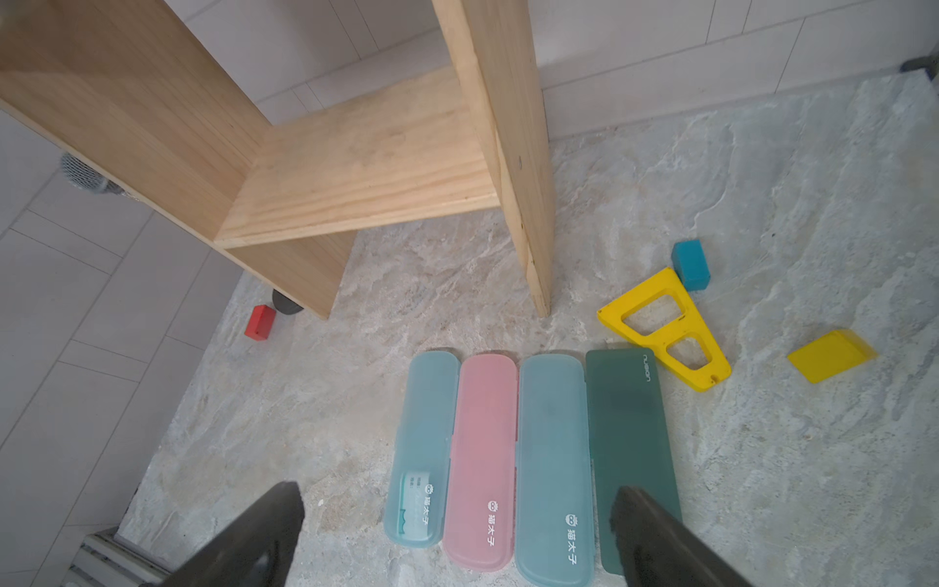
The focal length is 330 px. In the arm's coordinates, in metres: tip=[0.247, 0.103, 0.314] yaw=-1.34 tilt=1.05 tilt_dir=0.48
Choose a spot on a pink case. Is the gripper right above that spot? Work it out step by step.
Pink case: at (480, 500)
Where the gripper would land: (570, 514)
Gap right in the picture ≈ -0.097 m
Gap up in the picture ≈ 0.014 m
Picture right, in the arm's axes = (cos(yaw), sin(yaw)) = (cos(-1.34), sin(-1.34)) = (0.229, -0.973)
Picture up, in the arm's axes = (-sin(yaw), cos(yaw)) = (0.973, 0.229)
Move = gap right × picture right + gap up × picture up = -0.097 × (0.229, -0.973) + 0.014 × (0.973, 0.229) = (-0.009, 0.098) m
New position = tip + move = (0.247, 0.103) + (-0.009, 0.098) = (0.238, 0.201) m
Distance to move = √((-0.009)² + 0.098²) = 0.098 m
Lined up (within 0.02 m)? 0.098 ≥ 0.02, so no
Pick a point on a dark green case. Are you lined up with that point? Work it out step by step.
Dark green case: at (631, 453)
Where the gripper would land: (570, 514)
Gap right in the picture ≈ 0.067 m
Gap up in the picture ≈ 0.050 m
Picture right, in the arm's axes = (cos(yaw), sin(yaw)) = (cos(-1.34), sin(-1.34)) = (0.229, -0.973)
Picture up, in the arm's axes = (-sin(yaw), cos(yaw)) = (0.973, 0.229)
Move = gap right × picture right + gap up × picture up = 0.067 × (0.229, -0.973) + 0.050 × (0.973, 0.229) = (0.064, -0.054) m
New position = tip + move = (0.247, 0.103) + (0.064, -0.054) = (0.311, 0.049) m
Distance to move = √(0.064² + (-0.054)²) = 0.084 m
Lined up (within 0.02 m)? 0.084 ≥ 0.02, so no
